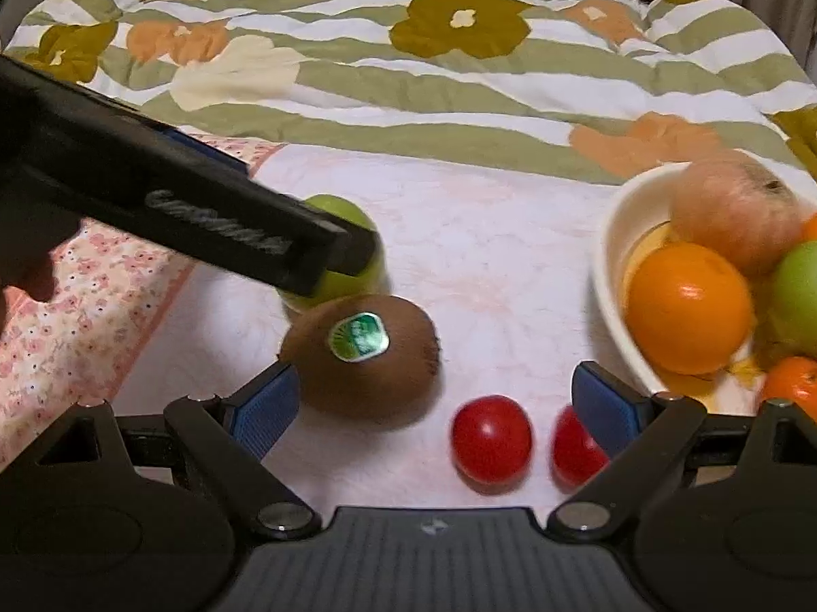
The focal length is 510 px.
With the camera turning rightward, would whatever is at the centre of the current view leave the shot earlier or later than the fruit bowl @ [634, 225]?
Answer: earlier
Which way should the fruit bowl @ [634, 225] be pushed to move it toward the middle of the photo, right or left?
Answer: left
